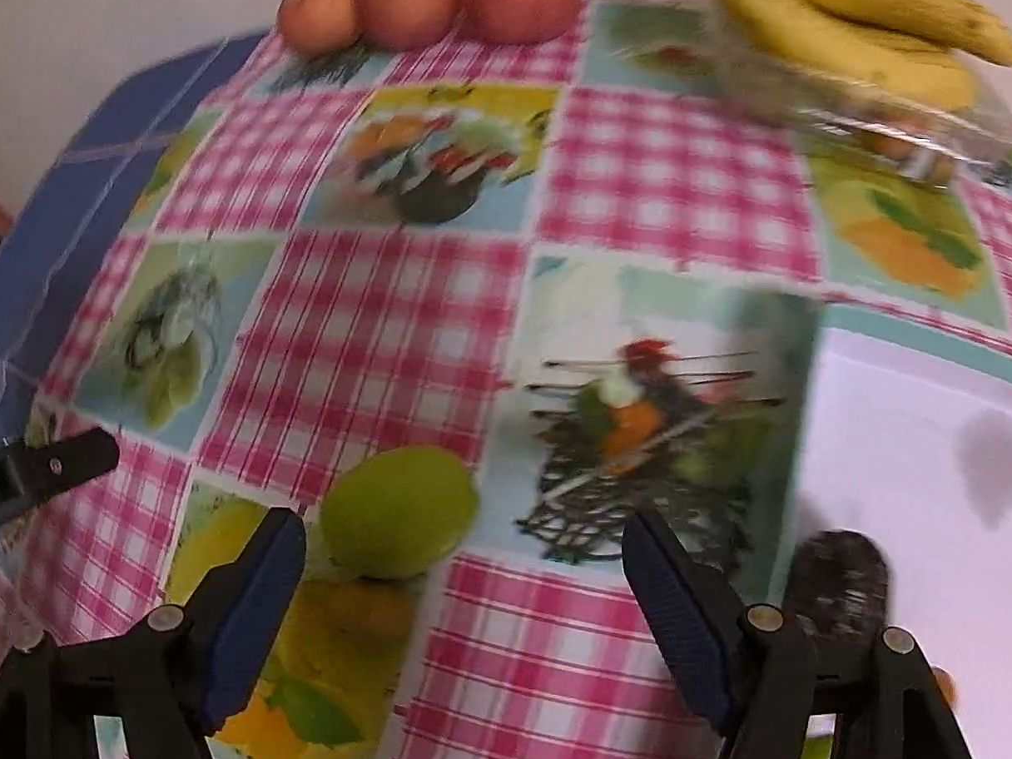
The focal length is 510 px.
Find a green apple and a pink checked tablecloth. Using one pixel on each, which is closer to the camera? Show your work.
Green apple: at (399, 513), depth ≈ 14.2 cm
Pink checked tablecloth: at (671, 193), depth ≈ 19.6 cm
Comparison: 14.2 < 19.6
Closer to the camera: green apple
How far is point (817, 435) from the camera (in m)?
0.145
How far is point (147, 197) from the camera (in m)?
0.298
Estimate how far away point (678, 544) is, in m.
0.091
